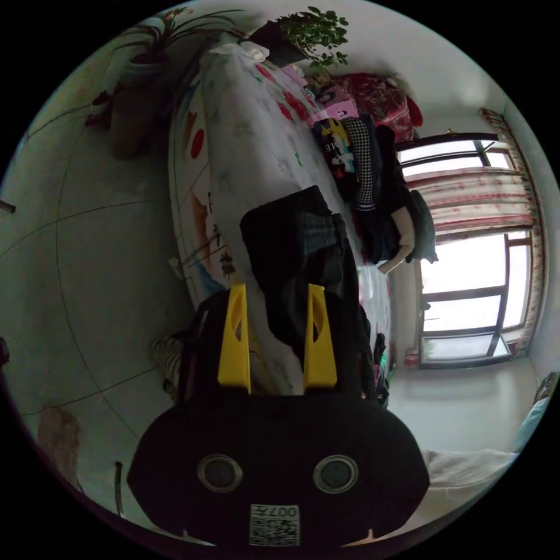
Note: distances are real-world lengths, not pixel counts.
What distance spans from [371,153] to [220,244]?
735 millimetres

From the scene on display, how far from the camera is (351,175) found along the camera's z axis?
0.60 metres

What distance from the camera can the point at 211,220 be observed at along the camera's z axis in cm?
40.6

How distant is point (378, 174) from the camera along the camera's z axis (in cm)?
57.0

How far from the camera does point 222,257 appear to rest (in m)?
0.40

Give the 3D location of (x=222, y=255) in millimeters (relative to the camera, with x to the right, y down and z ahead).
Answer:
(-151, -72, 396)

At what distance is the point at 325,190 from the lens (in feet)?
1.79

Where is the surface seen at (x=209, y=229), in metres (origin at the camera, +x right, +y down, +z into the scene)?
(-0.208, -0.156, 0.424)

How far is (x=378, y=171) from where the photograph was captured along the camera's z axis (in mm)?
561

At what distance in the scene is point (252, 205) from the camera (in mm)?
318

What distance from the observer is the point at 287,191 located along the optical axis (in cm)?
32.3

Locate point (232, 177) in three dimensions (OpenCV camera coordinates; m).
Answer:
(-0.117, -0.251, 0.328)

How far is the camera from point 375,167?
0.55 metres
